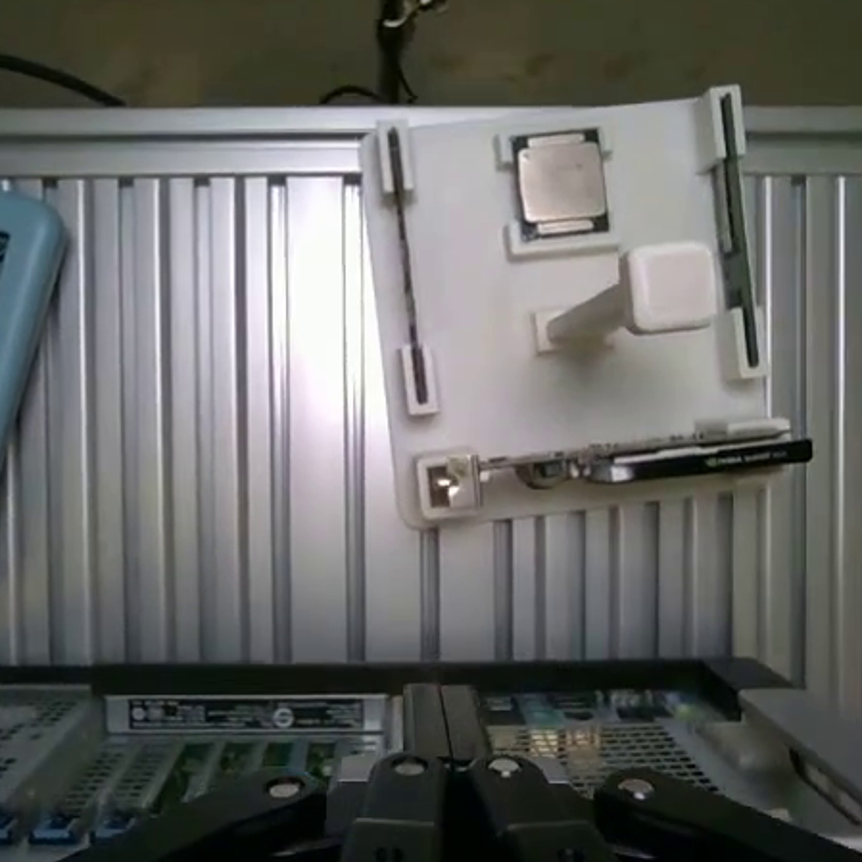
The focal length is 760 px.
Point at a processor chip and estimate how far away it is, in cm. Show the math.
Pixel: (561, 167)
Opposite edges: (556, 135), (566, 232)
Apparent span = sqrt((566 - 556)**2 + (232 - 135)**2) = 98 px
Physical span ~ 4.9 cm
Depth = focal length * physical span / apparent span = 760 * 4.9 / 98 = 38.0 cm
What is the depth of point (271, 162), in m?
0.394
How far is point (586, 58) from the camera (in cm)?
124.3
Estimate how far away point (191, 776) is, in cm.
33.1
